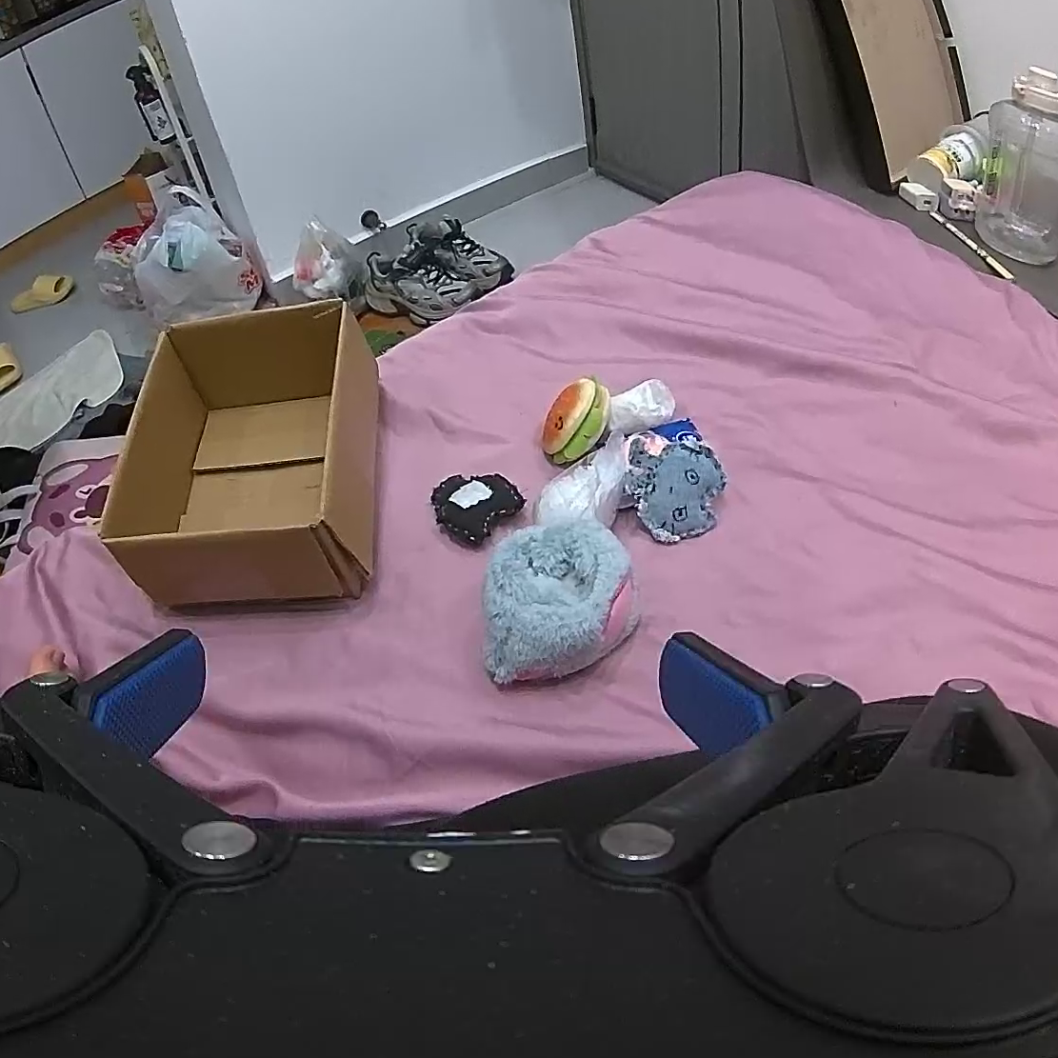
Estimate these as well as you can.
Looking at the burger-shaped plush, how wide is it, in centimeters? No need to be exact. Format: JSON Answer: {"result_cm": 4}
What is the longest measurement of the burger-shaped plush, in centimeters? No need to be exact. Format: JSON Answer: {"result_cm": 6}
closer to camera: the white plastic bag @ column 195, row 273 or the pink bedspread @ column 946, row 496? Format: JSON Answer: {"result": "pink bedspread"}
